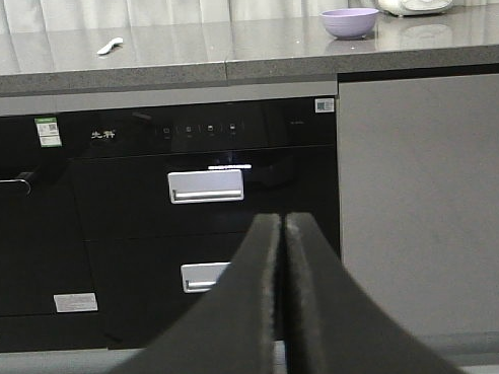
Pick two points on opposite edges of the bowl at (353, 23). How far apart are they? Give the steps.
Physical size ~ 11.5 cm
Edge pixels: (323, 23), (374, 23)
Apparent size = 374 - 323 = 51 px
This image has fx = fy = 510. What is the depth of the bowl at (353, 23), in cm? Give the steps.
Distance from the camera = focal length * physical size / apparent size = 510 * 11.5 / 51 = 115.0 cm
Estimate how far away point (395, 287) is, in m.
1.22
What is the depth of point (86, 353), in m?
1.30
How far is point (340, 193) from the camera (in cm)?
113.8
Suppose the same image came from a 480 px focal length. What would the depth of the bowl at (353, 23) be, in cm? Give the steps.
Distance from the camera = focal length * physical size / apparent size = 480 * 11.5 / 51 = 108.2 cm
